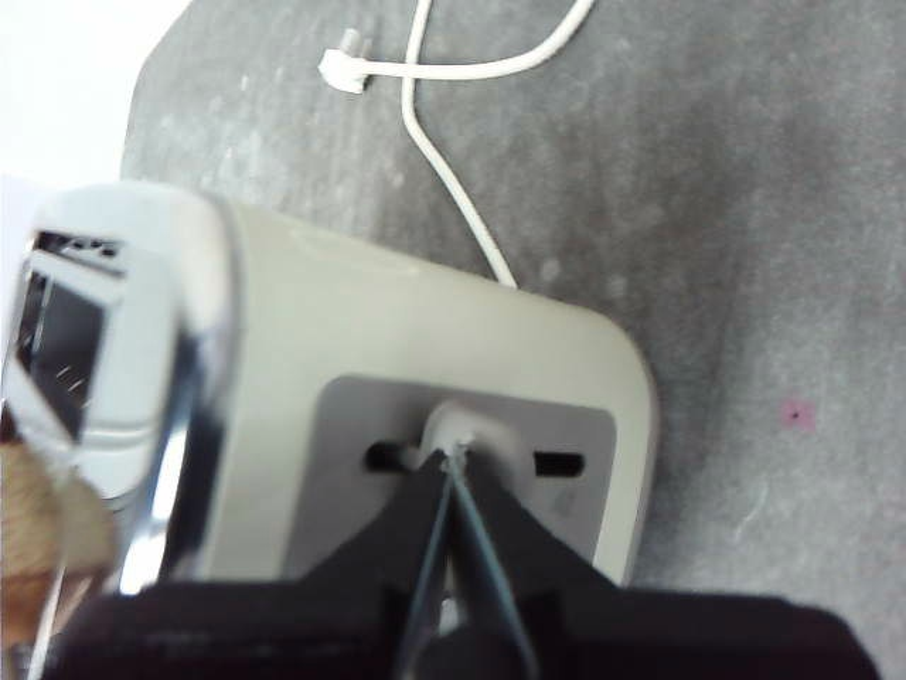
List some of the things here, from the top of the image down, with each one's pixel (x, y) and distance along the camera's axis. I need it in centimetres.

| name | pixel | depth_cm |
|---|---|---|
| white cable | [343, 68] | 44.6 |
| bread slice | [37, 519] | 17.5 |

